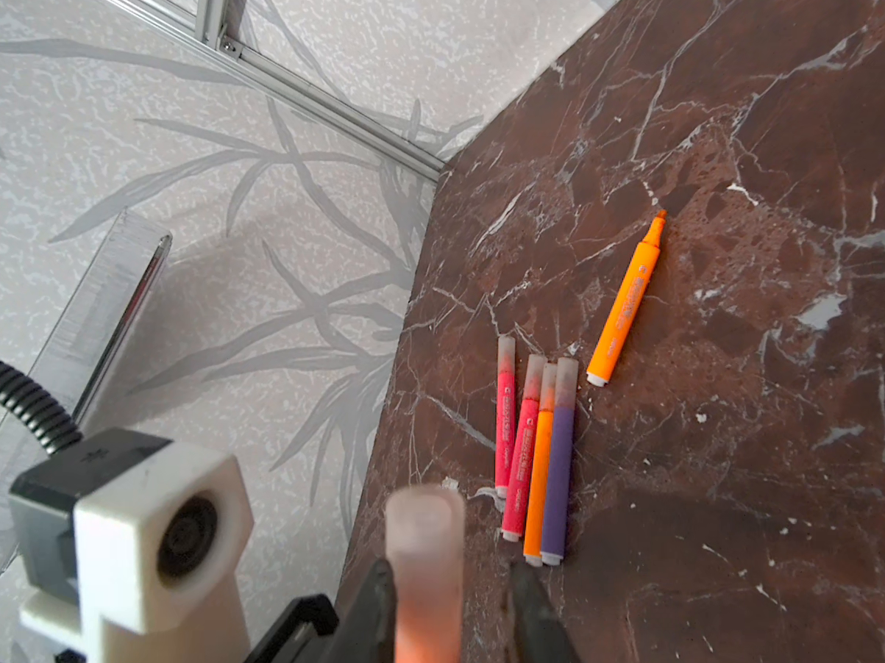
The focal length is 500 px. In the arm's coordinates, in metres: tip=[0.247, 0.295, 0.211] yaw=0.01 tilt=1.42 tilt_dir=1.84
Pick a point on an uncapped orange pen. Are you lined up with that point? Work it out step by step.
Uncapped orange pen: pixel (627, 304)
Spot straight below the gripper: (438, 582)
Offset right in the picture ≈ -0.052 m, after correcting for the viewing angle (in raw pixels, the point is right of the landing spot)
Offset up in the picture ≈ 0.209 m
Picture right, in the arm's axes = (cos(yaw), sin(yaw)) = (cos(0.01), sin(0.01)) = (1.000, 0.010)
Picture up, in the arm's axes = (-sin(yaw), cos(yaw)) = (-0.010, 1.000)
Move = offset right × picture right + offset up × picture up = -0.052 × (1.000, 0.010) + 0.209 × (-0.010, 1.000) = (-0.054, 0.208) m
Target = tip + move = (0.247, 0.295) + (-0.054, 0.208) = (0.193, 0.503) m
Length of the move = √((-0.054)² + 0.208²) = 0.215 m
Lined up (within 0.02 m)? 0.215 ≥ 0.02, so no
